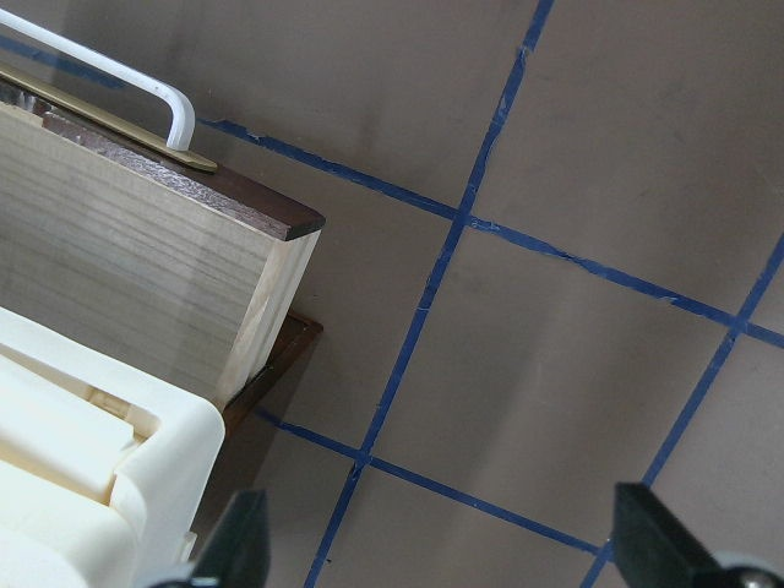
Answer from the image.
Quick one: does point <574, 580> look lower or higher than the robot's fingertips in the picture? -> lower
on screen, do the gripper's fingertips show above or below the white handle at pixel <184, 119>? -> below
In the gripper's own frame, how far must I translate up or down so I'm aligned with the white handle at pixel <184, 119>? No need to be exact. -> 14cm up
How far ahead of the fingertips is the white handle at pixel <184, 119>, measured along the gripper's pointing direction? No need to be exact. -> approximately 17cm
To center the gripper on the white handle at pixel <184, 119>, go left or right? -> left
